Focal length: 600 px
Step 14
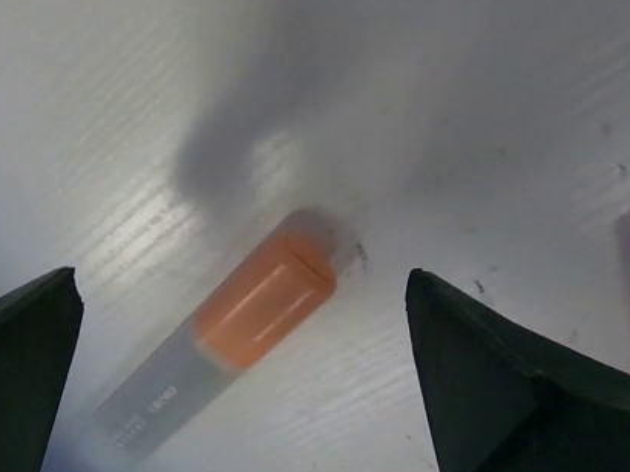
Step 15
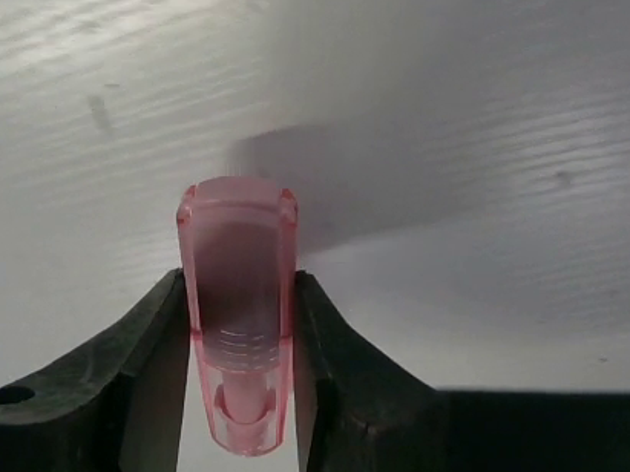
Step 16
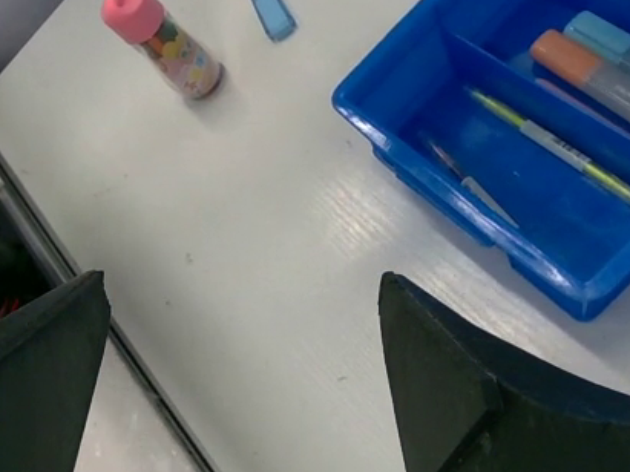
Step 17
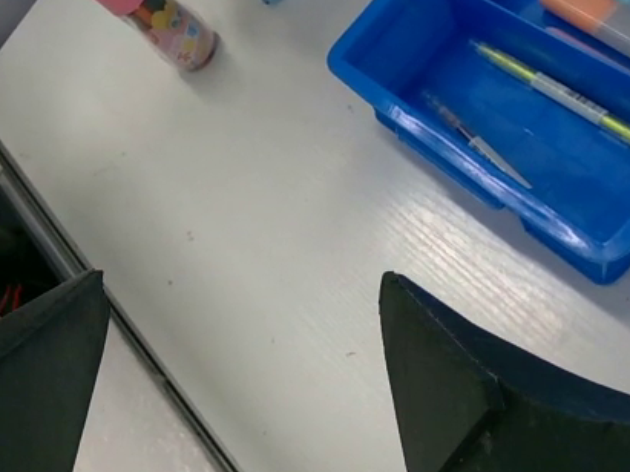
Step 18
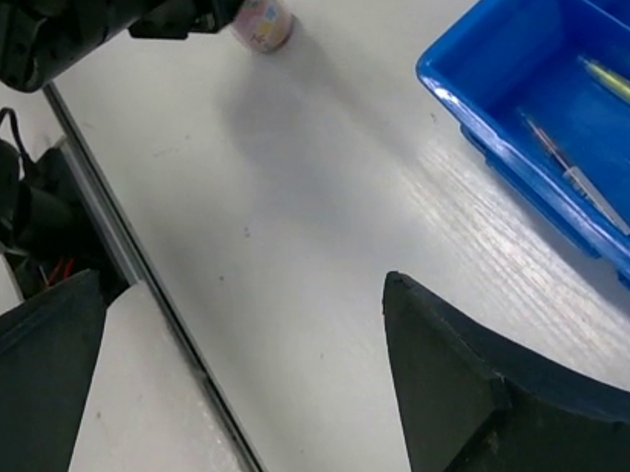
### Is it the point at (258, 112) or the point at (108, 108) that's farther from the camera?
The point at (108, 108) is more distant.

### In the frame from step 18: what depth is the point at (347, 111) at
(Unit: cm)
About 44.7 cm from the camera.

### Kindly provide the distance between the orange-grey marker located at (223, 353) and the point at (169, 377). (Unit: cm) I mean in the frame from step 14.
roughly 2.5 cm

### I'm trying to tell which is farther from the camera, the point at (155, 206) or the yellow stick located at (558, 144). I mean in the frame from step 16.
My answer is the point at (155, 206).

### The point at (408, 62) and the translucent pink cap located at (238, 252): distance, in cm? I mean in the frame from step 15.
My estimate is 5.5 cm.

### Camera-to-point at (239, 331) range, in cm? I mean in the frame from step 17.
The point at (239, 331) sits about 43.5 cm away.

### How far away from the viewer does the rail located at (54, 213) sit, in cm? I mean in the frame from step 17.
54.9 cm from the camera.

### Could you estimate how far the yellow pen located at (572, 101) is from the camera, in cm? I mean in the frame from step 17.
About 36.7 cm from the camera.

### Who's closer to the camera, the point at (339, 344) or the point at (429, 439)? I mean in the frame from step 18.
I'd say the point at (429, 439).

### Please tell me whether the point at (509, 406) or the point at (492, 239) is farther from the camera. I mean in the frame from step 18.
It's the point at (492, 239).

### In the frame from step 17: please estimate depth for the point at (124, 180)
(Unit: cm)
Roughly 52.1 cm from the viewpoint.

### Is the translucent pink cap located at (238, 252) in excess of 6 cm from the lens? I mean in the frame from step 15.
yes

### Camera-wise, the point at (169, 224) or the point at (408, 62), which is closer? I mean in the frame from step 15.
The point at (408, 62) is closest.

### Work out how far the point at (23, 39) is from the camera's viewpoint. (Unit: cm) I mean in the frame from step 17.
About 64.6 cm from the camera.

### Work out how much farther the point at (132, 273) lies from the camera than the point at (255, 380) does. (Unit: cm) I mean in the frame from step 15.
The point at (132, 273) is 2.7 cm farther back.

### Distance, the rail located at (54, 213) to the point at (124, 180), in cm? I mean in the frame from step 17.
Somewhere around 8.7 cm.

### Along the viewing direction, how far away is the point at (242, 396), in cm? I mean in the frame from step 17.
Depth: 42.0 cm.

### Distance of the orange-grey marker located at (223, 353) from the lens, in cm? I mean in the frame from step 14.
18.1 cm or so.

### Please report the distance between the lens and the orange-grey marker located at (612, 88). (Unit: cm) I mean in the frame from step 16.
38.8 cm or so.

